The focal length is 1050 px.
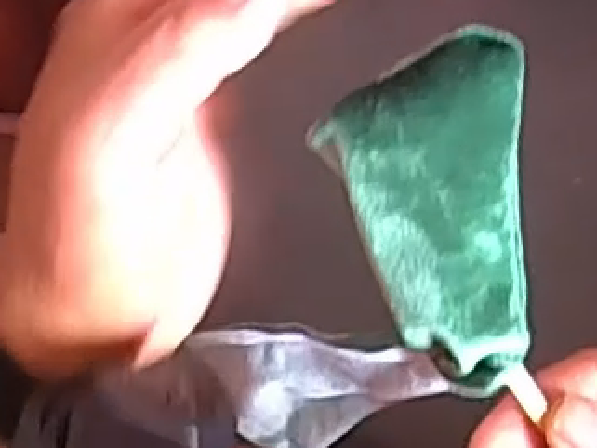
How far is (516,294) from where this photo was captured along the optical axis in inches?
10.59

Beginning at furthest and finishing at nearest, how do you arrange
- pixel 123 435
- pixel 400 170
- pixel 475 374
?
1. pixel 475 374
2. pixel 400 170
3. pixel 123 435

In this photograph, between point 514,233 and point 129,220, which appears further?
point 514,233

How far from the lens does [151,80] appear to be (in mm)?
218

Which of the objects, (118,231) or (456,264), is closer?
(118,231)

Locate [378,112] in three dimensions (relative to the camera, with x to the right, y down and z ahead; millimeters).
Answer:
(18, -26, 239)

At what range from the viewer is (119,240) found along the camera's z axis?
0.232 metres

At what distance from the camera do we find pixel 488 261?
0.844 feet

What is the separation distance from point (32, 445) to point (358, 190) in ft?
0.310

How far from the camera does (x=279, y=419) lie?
0.373 m

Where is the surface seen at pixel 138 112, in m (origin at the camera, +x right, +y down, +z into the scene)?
(-0.034, -0.024, 0.219)

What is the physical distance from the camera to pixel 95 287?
235mm

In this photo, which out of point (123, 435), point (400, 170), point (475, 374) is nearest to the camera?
point (123, 435)

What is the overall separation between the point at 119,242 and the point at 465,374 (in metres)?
0.104

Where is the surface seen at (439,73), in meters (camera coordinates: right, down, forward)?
(0.032, -0.034, 0.237)

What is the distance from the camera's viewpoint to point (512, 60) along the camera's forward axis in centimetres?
23.8

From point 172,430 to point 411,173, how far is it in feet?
0.262

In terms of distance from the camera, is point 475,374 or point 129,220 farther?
point 475,374

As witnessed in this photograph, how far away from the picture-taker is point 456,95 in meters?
0.237

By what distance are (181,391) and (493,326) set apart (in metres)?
0.084

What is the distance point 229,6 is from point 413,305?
0.294 feet

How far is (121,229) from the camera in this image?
9.06 inches
